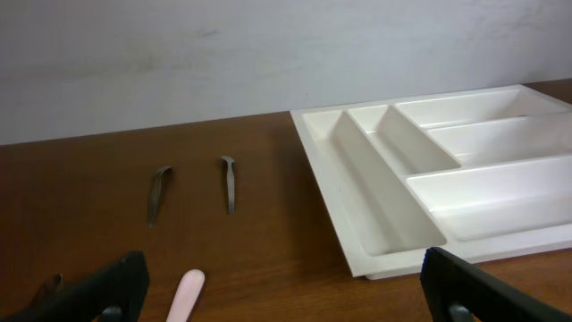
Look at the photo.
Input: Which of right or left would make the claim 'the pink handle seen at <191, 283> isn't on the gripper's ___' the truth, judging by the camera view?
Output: right
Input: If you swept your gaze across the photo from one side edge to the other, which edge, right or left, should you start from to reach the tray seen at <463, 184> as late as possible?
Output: left
